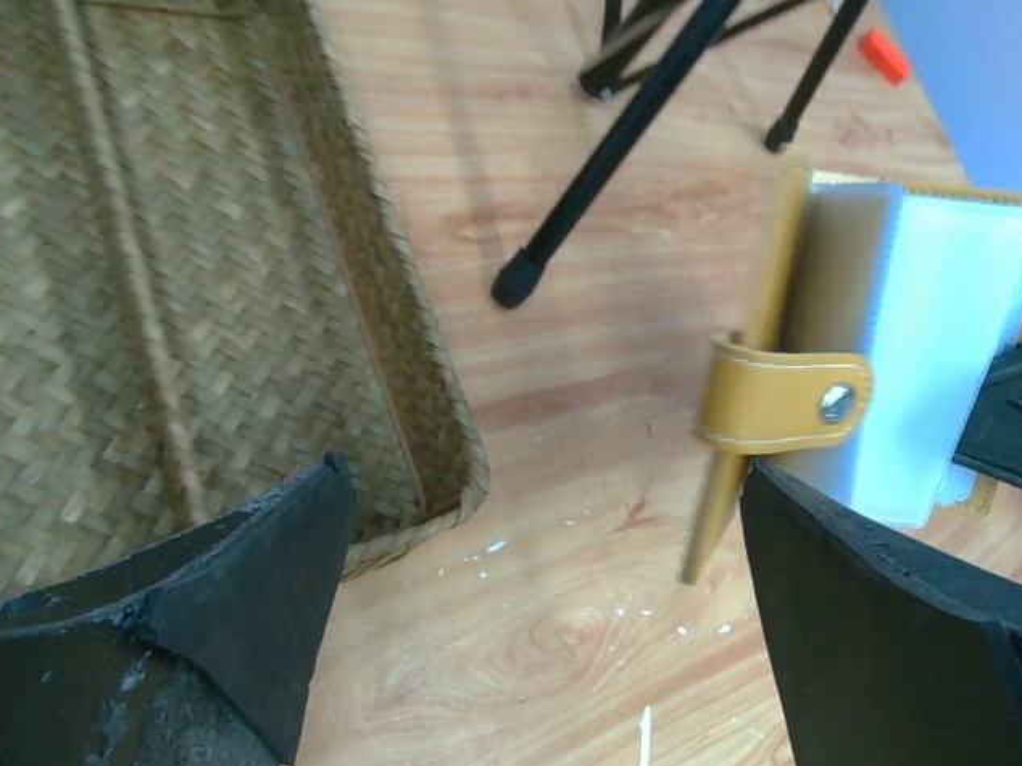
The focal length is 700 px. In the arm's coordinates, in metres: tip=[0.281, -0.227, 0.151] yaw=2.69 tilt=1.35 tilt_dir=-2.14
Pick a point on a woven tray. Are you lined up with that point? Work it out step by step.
Woven tray: at (150, 326)
Where the gripper would land if lowered vertically: (375, 577)
Gap right in the picture: about -0.093 m
Gap up in the picture: about 0.078 m
Picture right, in the arm's axes = (cos(yaw), sin(yaw)) = (cos(2.69), sin(2.69)) = (-0.900, 0.436)
Picture up, in the arm's axes = (-sin(yaw), cos(yaw)) = (-0.436, -0.900)
Move = gap right * picture right + gap up * picture up = -0.093 * (-0.900, 0.436) + 0.078 * (-0.436, -0.900) = (0.050, -0.111) m
Goal = tip + move = (0.281, -0.227) + (0.050, -0.111) = (0.331, -0.338) m
Length of the move = sqrt(0.050^2 + (-0.111)^2) = 0.122 m
Lined up (within 0.02 m)? 0.122 >= 0.02, so no
